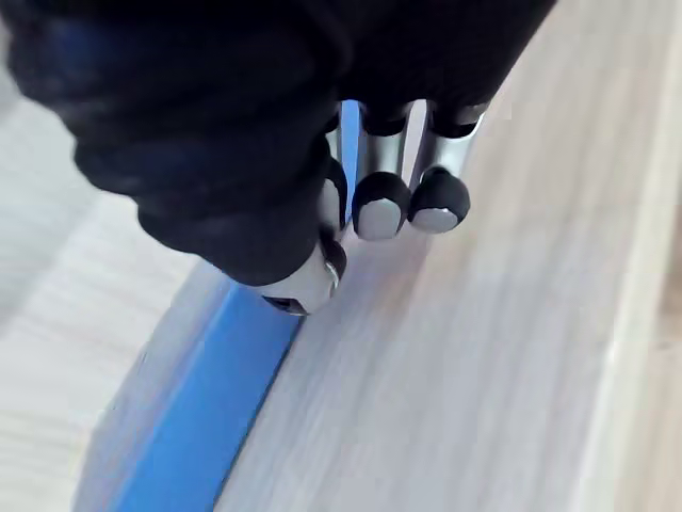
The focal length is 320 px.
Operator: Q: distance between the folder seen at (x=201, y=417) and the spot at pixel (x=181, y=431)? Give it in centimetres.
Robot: 0.9 centimetres
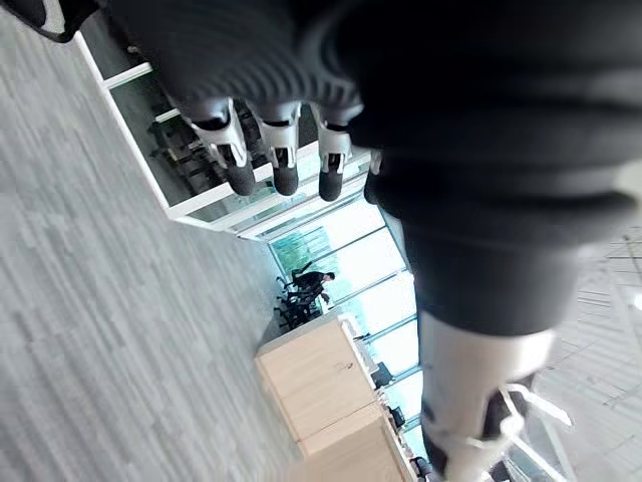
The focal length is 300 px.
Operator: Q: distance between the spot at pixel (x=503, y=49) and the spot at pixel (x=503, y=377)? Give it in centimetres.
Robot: 6.9 centimetres
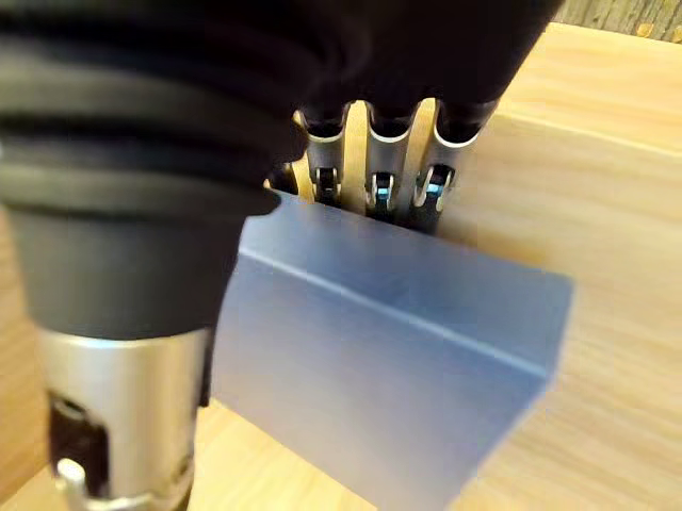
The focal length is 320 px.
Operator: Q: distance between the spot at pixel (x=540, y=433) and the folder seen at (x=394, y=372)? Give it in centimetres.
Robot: 13.2 centimetres
